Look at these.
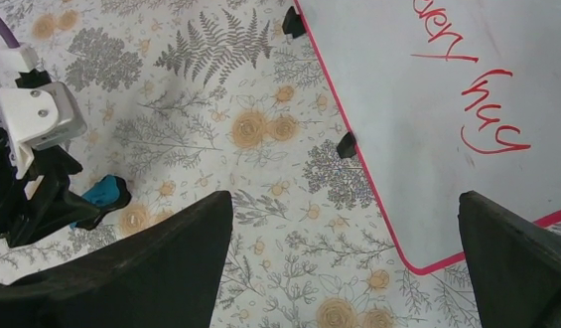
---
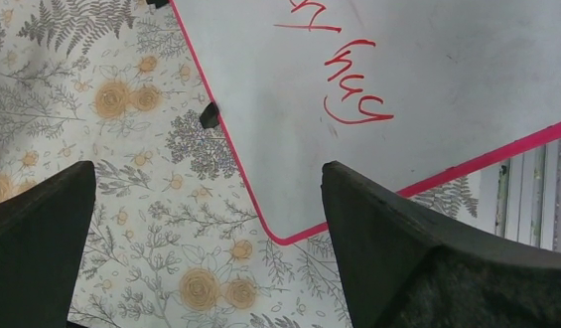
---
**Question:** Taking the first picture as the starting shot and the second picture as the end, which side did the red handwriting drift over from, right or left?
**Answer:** right

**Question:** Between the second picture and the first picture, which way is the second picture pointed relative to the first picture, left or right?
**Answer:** right

